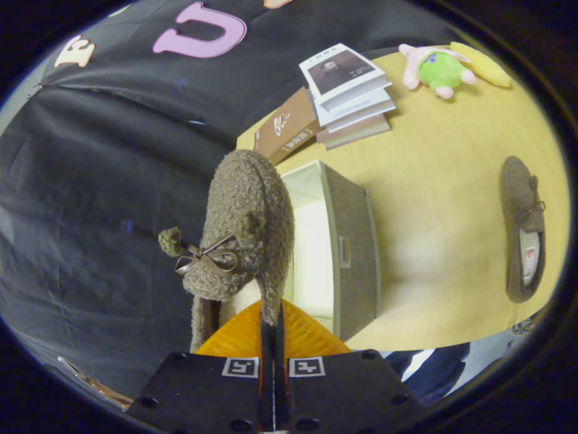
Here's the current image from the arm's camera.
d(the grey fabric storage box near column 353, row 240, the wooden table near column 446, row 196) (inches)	7.8
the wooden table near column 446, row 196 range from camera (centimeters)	27.3
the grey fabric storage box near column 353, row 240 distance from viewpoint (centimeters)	26.4
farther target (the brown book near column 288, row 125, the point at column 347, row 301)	brown book near column 288, row 125
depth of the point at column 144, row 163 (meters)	0.664
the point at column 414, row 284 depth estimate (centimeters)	27.9
